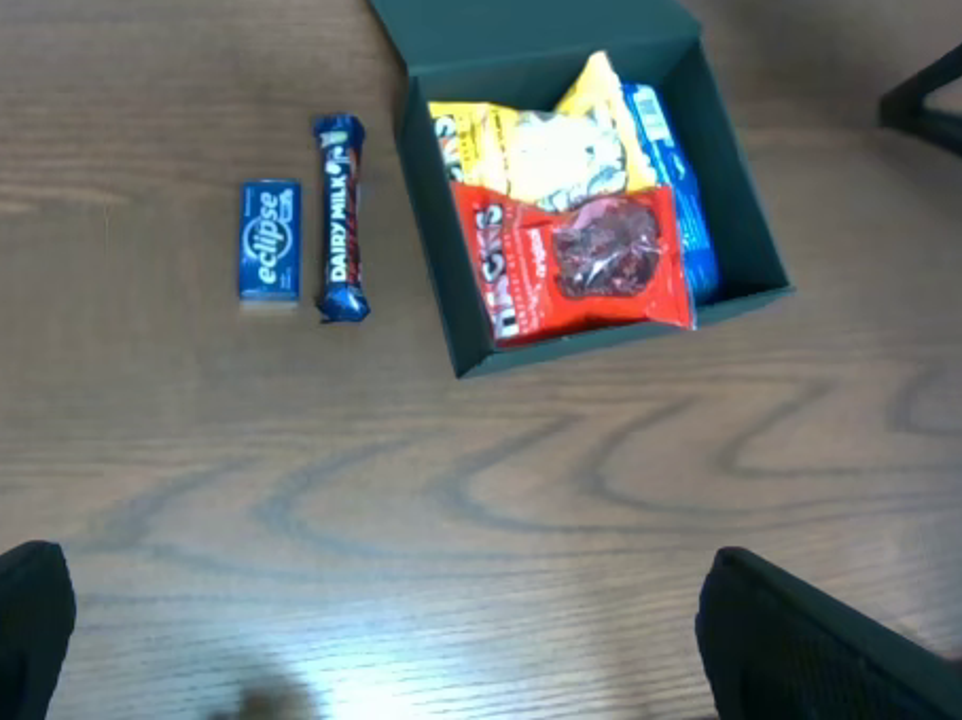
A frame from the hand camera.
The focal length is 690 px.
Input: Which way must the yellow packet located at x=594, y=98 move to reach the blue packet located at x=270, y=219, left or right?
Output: left
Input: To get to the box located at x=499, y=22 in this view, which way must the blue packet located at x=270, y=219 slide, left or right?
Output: right
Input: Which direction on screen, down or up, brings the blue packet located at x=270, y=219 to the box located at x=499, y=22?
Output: up
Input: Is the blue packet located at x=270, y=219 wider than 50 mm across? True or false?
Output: false
